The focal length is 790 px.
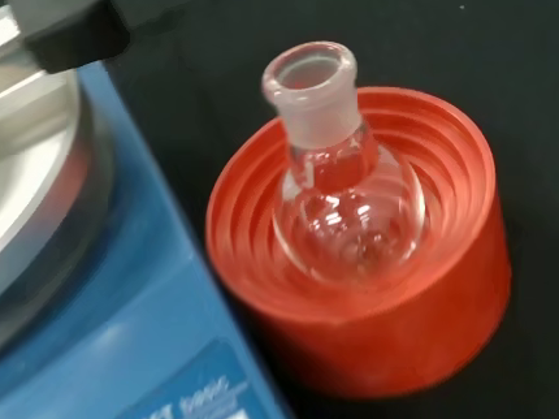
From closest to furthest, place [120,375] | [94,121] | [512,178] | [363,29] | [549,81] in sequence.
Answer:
1. [120,375]
2. [94,121]
3. [512,178]
4. [549,81]
5. [363,29]

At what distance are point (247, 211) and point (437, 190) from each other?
0.210ft

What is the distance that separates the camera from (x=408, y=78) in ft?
1.14

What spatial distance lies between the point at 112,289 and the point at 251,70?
17.5 centimetres

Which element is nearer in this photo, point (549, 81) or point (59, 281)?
point (59, 281)

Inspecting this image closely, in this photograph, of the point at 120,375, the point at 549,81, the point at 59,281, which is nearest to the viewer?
the point at 120,375

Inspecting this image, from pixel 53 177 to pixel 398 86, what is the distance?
170mm

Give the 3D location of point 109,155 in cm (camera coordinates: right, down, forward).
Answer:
(-5.6, -1.8, 26.5)

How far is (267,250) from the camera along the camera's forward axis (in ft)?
0.87

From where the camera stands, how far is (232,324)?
0.22 meters

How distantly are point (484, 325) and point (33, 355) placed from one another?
137 millimetres

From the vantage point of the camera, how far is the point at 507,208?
0.29 metres

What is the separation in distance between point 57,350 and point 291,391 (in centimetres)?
8.0

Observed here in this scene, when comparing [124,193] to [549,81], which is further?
[549,81]

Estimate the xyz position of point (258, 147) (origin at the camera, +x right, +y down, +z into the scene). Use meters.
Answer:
(-0.008, -0.022, 0.281)

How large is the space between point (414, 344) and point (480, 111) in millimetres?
126

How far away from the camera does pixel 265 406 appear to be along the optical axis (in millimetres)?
207

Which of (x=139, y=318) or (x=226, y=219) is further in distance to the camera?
(x=226, y=219)

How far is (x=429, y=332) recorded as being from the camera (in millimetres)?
233

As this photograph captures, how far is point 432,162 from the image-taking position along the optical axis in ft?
0.87

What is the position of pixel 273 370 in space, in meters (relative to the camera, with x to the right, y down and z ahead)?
(-0.002, 0.055, 0.270)

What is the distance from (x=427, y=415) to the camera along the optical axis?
0.809ft

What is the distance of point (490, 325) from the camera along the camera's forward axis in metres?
0.25
